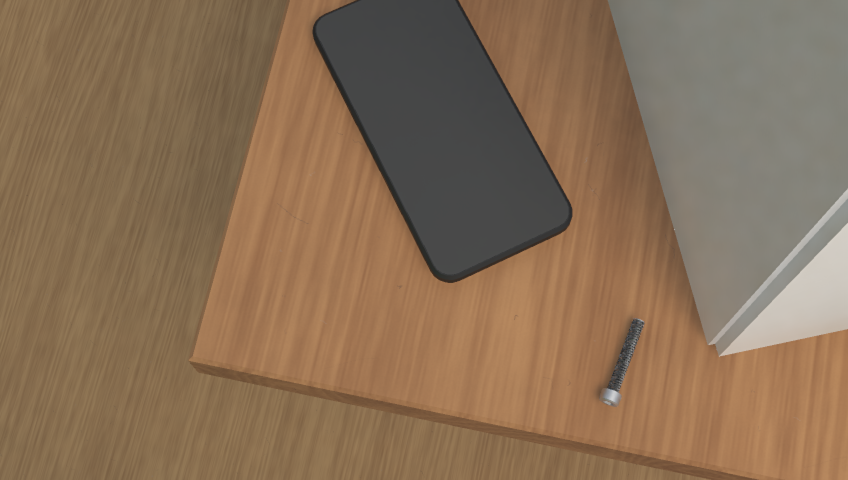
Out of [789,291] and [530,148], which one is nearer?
[789,291]

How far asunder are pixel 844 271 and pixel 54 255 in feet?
3.331

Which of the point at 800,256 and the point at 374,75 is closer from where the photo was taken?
the point at 800,256

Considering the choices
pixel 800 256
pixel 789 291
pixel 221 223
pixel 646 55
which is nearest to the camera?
pixel 800 256

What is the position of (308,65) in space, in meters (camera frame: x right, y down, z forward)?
(-0.057, -0.086, 0.620)

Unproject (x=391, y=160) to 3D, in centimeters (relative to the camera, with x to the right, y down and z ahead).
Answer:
(-1.5, -3.8, 59.5)

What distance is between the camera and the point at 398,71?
61.0 cm

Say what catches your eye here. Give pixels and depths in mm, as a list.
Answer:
- phone [442,132]: 600 mm

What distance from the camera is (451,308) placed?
1.907 feet

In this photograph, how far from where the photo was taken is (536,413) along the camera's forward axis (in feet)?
1.856

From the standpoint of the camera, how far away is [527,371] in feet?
1.876

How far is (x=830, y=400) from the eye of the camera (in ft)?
1.858

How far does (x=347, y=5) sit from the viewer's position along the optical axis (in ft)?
2.039

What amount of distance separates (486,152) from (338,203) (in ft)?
0.244

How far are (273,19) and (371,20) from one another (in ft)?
2.651

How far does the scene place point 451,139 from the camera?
0.599m

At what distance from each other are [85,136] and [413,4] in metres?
0.823

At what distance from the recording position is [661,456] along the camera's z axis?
22.05 inches
